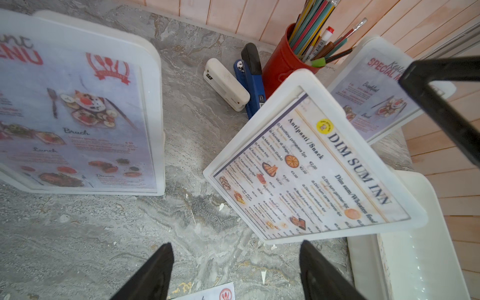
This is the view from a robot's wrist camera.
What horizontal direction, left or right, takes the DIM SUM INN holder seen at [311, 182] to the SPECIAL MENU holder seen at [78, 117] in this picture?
left

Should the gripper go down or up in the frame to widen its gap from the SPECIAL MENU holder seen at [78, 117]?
down

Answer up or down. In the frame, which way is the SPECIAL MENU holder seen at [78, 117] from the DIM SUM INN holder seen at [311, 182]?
up

